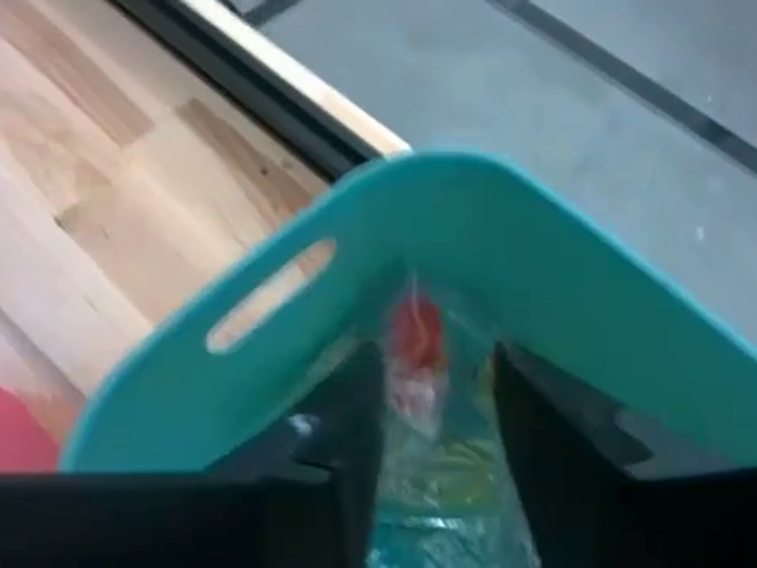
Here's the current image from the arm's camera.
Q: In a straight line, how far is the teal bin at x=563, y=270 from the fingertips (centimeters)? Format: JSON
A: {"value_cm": 6.6}
